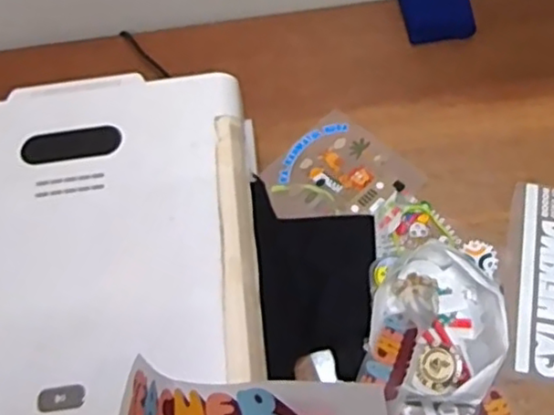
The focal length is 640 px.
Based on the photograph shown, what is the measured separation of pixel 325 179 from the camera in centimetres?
94.5

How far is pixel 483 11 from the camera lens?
104.1 centimetres

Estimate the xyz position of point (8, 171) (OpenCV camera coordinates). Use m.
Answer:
(-0.321, -0.044, 0.793)

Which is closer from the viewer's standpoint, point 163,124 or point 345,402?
point 345,402

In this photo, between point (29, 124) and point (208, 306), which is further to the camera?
point (29, 124)

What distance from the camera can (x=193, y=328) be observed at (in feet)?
2.258

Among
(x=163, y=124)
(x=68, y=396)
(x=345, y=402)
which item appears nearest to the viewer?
(x=345, y=402)

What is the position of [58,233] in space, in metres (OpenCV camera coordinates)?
(-0.248, 0.030, 0.749)

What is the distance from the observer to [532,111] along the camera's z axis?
956 millimetres

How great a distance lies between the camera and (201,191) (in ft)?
2.451

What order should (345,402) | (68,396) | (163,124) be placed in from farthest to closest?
1. (163,124)
2. (68,396)
3. (345,402)

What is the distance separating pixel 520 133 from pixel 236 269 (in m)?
0.503

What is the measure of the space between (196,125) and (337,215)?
9.74 inches

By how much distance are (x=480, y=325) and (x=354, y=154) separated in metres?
0.313

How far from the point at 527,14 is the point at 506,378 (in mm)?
604

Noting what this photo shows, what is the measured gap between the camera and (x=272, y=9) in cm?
111.4

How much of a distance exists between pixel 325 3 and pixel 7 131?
22.37 inches

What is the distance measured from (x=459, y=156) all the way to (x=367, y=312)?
0.284 meters

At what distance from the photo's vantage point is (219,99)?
2.668 ft

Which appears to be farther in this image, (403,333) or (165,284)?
(403,333)

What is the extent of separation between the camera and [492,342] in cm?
78.3

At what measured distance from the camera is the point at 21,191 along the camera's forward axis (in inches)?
30.66

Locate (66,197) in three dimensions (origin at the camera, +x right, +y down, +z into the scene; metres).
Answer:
(-0.247, -0.012, 0.773)
